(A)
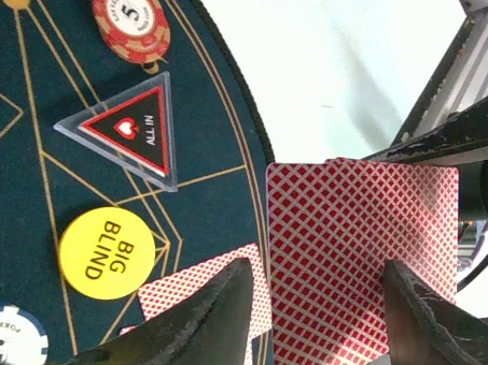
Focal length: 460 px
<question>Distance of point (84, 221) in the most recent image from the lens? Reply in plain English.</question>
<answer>Around 0.260 m.</answer>
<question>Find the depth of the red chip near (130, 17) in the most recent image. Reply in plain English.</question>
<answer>About 0.284 m.</answer>
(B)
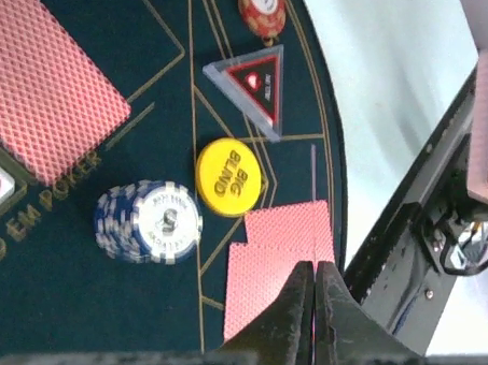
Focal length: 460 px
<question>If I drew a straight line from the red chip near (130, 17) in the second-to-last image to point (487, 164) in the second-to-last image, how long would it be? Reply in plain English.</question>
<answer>Looks like 0.311 m.</answer>
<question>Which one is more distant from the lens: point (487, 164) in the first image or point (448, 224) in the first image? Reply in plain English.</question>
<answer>Point (487, 164) in the first image lies farther out.</answer>
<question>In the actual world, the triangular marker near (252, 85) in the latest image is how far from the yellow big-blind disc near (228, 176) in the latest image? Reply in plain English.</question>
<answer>Just about 0.068 m.</answer>
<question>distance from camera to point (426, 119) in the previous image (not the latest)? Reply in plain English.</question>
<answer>That's 0.477 m.</answer>
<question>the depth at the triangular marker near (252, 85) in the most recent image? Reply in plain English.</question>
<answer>Approximately 0.328 m.</answer>
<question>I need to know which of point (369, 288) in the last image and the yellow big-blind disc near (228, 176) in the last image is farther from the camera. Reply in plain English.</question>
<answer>That would be point (369, 288) in the last image.</answer>
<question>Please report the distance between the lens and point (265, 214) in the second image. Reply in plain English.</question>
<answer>The camera is 0.332 m from point (265, 214) in the second image.</answer>
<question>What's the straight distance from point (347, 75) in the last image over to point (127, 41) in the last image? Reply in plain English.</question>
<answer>Around 0.213 m.</answer>
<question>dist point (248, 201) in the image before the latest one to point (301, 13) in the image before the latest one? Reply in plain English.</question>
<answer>Looks like 0.167 m.</answer>
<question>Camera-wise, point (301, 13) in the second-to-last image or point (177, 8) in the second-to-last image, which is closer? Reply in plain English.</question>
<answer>Point (177, 8) in the second-to-last image is closest.</answer>
